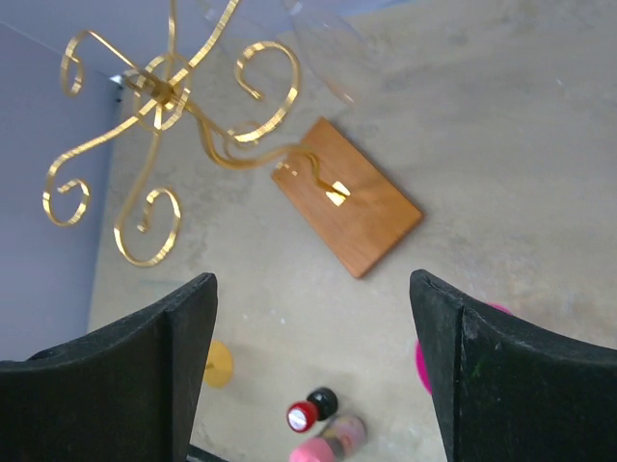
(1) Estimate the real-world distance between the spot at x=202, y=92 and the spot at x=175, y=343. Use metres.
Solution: Around 0.693 m.
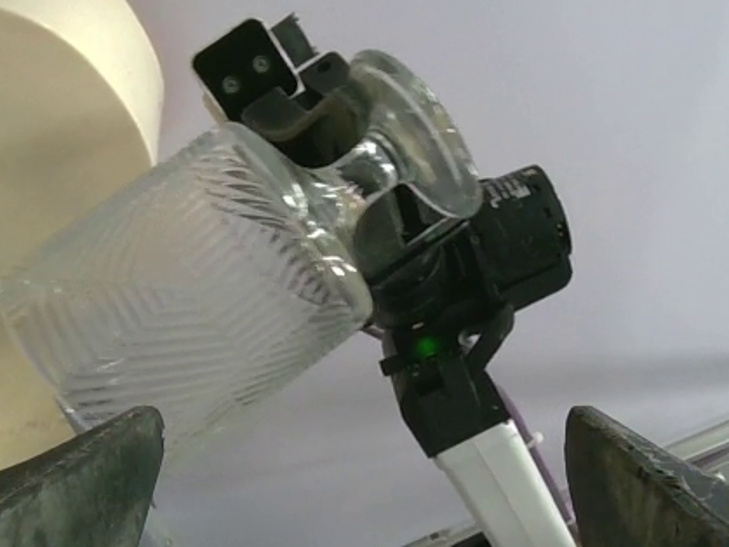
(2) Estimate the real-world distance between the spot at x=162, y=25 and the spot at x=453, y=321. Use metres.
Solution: Around 0.457 m.
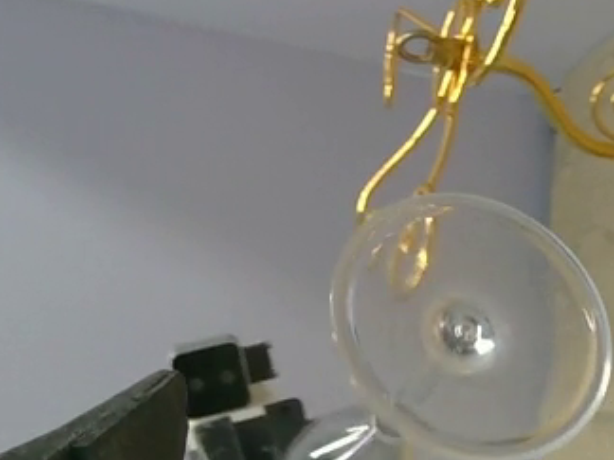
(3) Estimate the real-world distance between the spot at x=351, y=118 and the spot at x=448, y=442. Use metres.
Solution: Around 0.874 m.
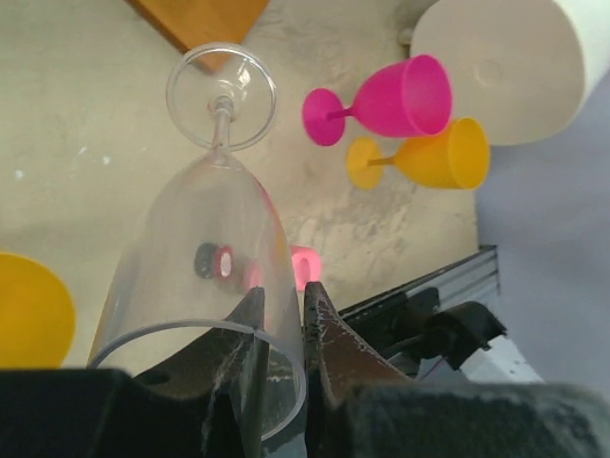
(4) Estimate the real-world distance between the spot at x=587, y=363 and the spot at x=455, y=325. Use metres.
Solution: Around 0.371 m.
